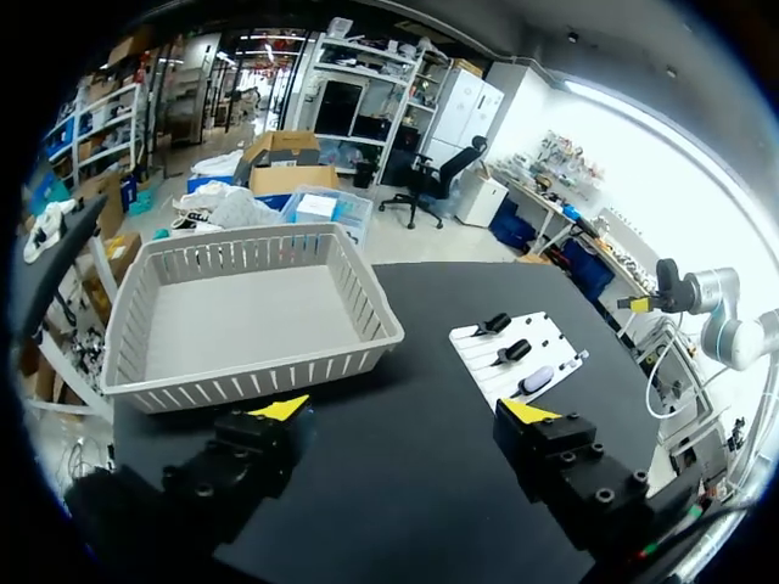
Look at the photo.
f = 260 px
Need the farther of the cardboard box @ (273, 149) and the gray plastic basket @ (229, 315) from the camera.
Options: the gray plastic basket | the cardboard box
the cardboard box
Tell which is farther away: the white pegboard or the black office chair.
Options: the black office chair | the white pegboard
the black office chair
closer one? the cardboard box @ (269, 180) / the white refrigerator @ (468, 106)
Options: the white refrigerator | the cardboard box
the cardboard box
